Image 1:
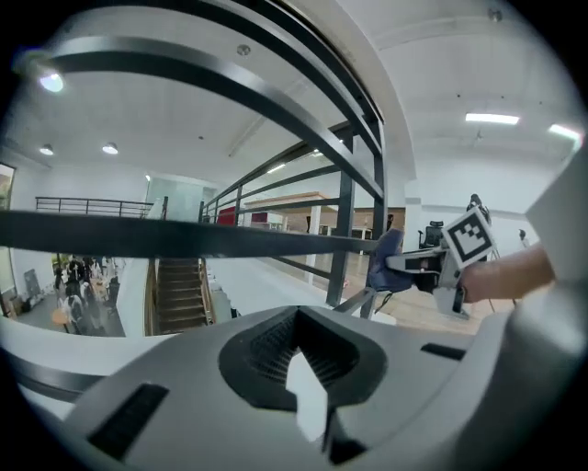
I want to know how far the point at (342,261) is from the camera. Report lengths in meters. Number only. 0.586
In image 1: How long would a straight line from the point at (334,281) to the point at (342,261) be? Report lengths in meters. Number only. 0.102
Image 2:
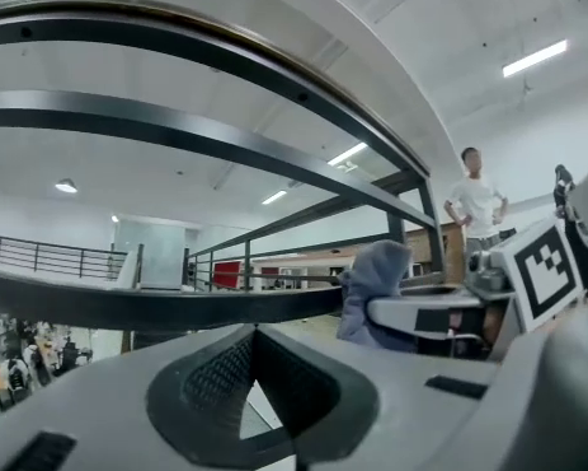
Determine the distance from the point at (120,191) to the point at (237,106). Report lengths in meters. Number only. 4.725
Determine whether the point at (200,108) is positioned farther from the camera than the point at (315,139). No
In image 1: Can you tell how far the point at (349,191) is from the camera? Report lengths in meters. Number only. 0.570
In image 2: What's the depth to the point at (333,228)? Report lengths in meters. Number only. 5.971
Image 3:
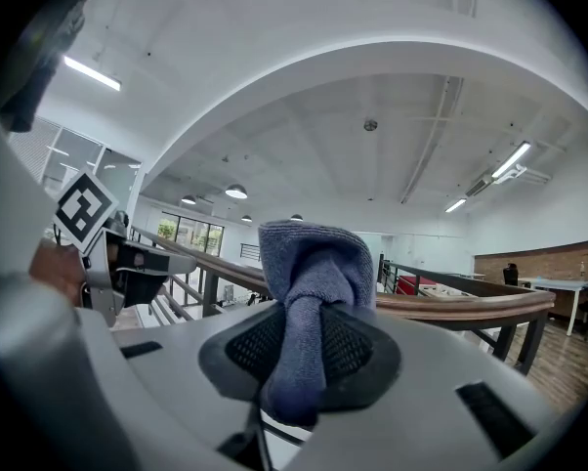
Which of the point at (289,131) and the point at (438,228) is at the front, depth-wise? point at (289,131)
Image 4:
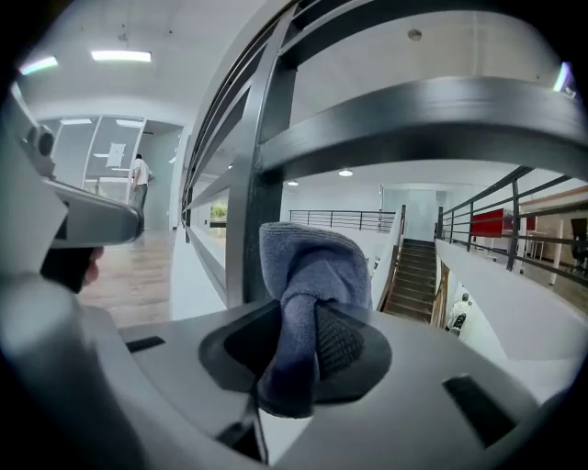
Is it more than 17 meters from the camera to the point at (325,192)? No
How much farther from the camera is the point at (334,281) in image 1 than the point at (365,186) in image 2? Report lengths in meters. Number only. 0.178
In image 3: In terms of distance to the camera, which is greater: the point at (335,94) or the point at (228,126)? point at (228,126)
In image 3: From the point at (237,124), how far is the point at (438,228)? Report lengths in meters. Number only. 7.407
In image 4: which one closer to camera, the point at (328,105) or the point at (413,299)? point at (413,299)
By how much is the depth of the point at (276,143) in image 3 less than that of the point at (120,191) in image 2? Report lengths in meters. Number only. 0.821
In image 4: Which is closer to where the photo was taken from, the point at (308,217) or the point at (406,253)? point at (406,253)
